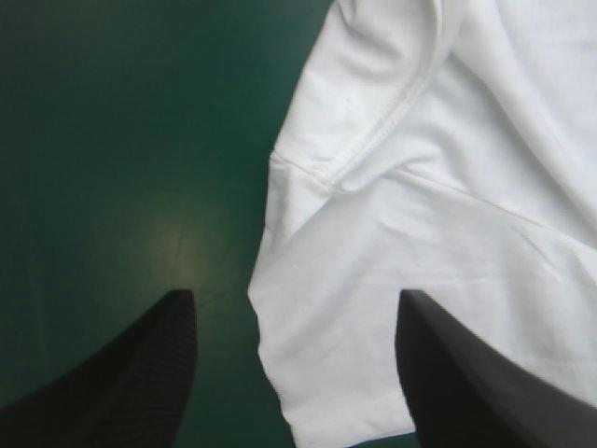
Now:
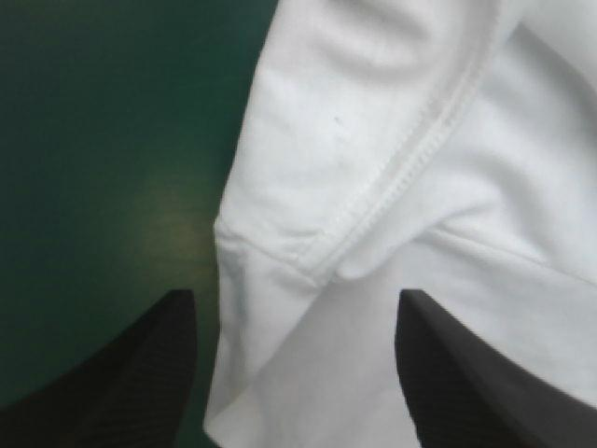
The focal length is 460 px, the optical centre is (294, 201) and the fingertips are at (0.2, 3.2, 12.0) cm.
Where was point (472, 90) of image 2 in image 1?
[423, 86]
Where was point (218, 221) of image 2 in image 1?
[273, 153]
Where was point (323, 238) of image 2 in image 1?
[334, 162]
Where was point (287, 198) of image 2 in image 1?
[316, 140]
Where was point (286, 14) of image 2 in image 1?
[323, 43]
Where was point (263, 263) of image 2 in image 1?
[299, 174]
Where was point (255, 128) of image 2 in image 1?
[300, 101]
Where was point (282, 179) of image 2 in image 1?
[313, 130]
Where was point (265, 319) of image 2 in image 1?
[298, 206]
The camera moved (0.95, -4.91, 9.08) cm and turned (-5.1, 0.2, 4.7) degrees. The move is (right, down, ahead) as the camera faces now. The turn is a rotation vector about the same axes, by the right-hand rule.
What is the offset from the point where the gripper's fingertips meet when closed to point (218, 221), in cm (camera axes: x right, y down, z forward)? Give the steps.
Match in image 1: (273, 153)
Lens distortion: small
With the camera's turn undone = (273, 153) rotated by (5.1, -0.2, -4.7) degrees = (265, 113)
Parallax in y = 113 - 221 = -108 px
Pixels from centre = 113 - 201 = -88 px
Depth = (focal length × move down - pixels from centre × move ahead) / parallax = (460 × (-4.91) - (-88) × 9.08) / (-108) = (-2258.6 - (-799.04)) / (-108) = -1459.56 / (-108) = 13.5 cm
Right of the camera = (x - centre x) × depth / focal length = (218 - 294) × 13.5 / 460 = -2.2 cm
Down from the camera = (y - centre y) × depth / focal length = (221 - 201) × 13.5 / 460 = 0.6 cm
Offset = (right, down, depth) - fingertips = (-2.2, 0.6, 13.5) - (0.2, 3.2, 12.0) = (-2.4, -2.6, 1.5) cm
Would closing now pinch that exact spot? no
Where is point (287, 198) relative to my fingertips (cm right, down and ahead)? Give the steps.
Match in image 1: (316, 140)
Lens distortion: small
With the camera's turn undone = (316, 140) rotated by (5.1, -0.2, -4.7) degrees = (308, 96)
Parallax in y = 96 - 198 = -102 px
Pixels from centre = 96 - 201 = -105 px
Depth = (focal length × move down - pixels from centre × move ahead) / parallax = (460 × (-4.91) - (-105) × 9.08) / (-102) = (-2258.6 - (-953.4)) / (-102) = -1305.2 / (-102) = 12.8 cm
Right of the camera = (x - centre x) × depth / focal length = (287 - 294) × 12.8 / 460 = -0.2 cm
Down from the camera = (y - centre y) × depth / focal length = (198 - 201) × 12.8 / 460 = -0.1 cm
Offset = (right, down, depth) - fingertips = (-0.2, -0.1, 12.8) - (0.2, 3.2, 12.0) = (-0.4, -3.3, 0.8) cm
Would closing now pinch that exact spot? no
